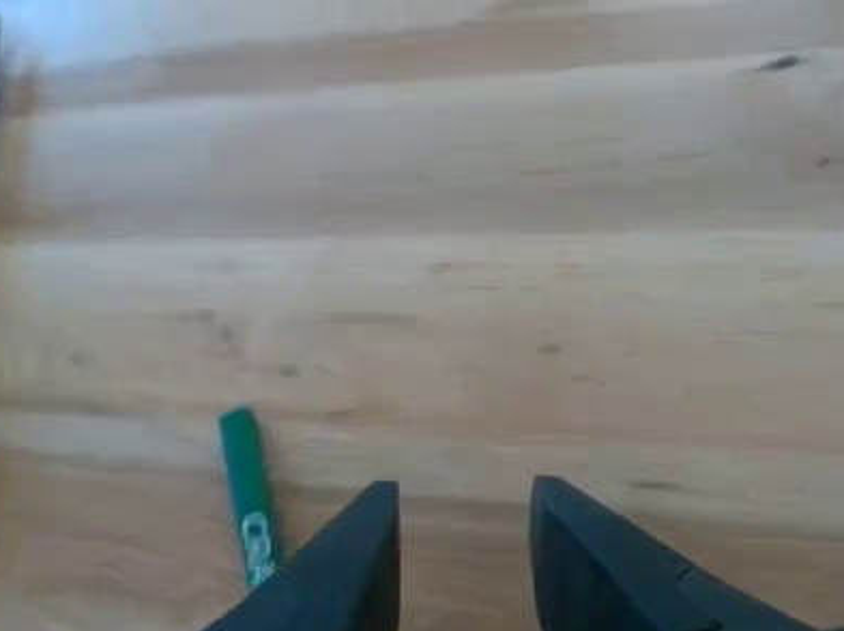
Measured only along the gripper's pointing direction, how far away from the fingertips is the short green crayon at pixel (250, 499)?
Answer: 1.3 inches.
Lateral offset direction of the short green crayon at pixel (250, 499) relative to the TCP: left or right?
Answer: The answer is left.
